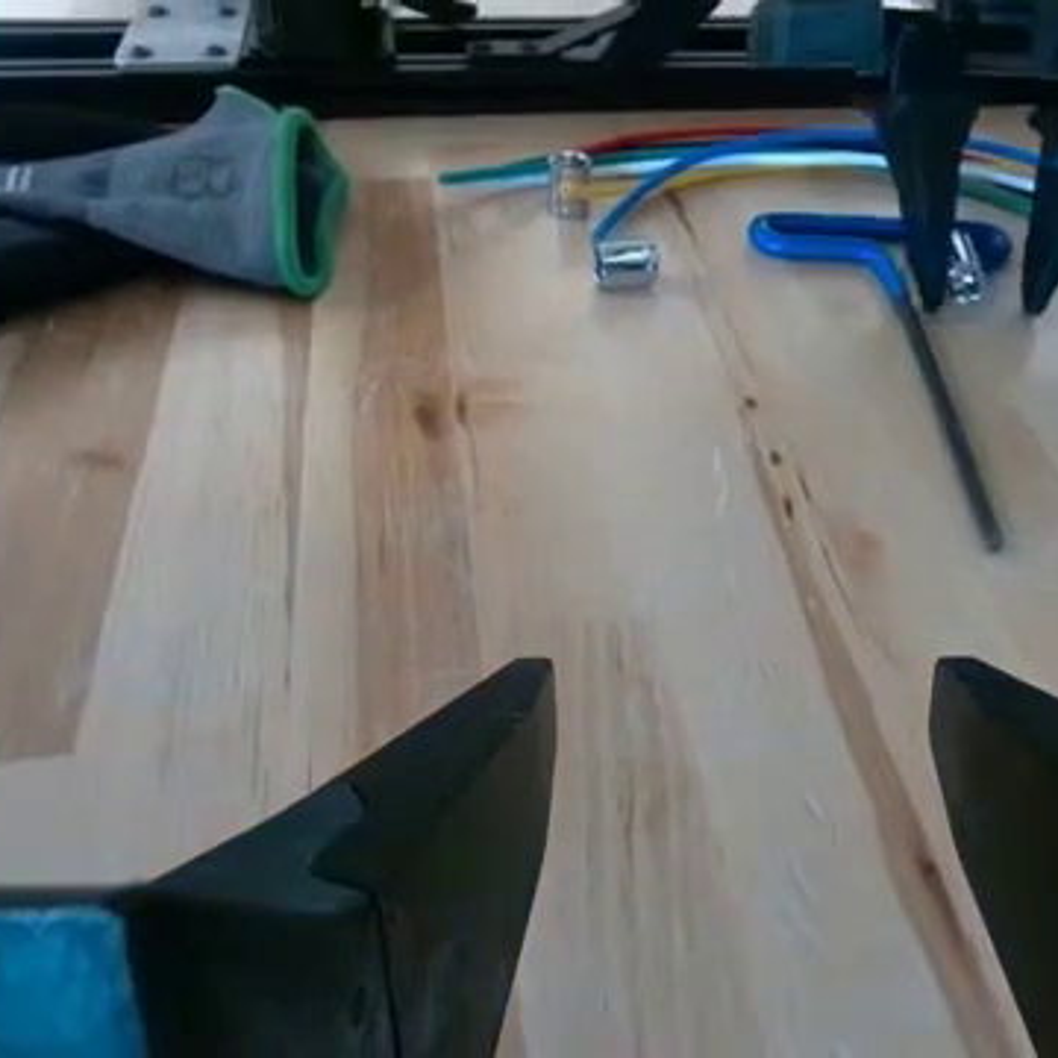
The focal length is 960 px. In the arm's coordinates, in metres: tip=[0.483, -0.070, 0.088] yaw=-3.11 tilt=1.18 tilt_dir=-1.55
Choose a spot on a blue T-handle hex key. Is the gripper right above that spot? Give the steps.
Blue T-handle hex key: pixel (797, 236)
Where the gripper would land: (704, 1018)
Error right in the picture ≈ 0.041 m
Error up in the picture ≈ 0.287 m
Picture right, in the arm's axes = (cos(yaw), sin(yaw)) = (cos(-3.11), sin(-3.11)) = (-1.000, -0.032)
Picture up, in the arm's axes = (-sin(yaw), cos(yaw)) = (0.032, -1.000)
Move = error right × picture right + error up × picture up = 0.041 × (-1.000, -0.032) + 0.287 × (0.032, -1.000) = (-0.032, -0.288) m
New position = tip + move = (0.483, -0.070) + (-0.032, -0.288) = (0.451, -0.358) m
Distance to move = √((-0.032)² + (-0.288)²) = 0.290 m
Lined up (within 0.02 m)? 0.290 ≥ 0.02, so no
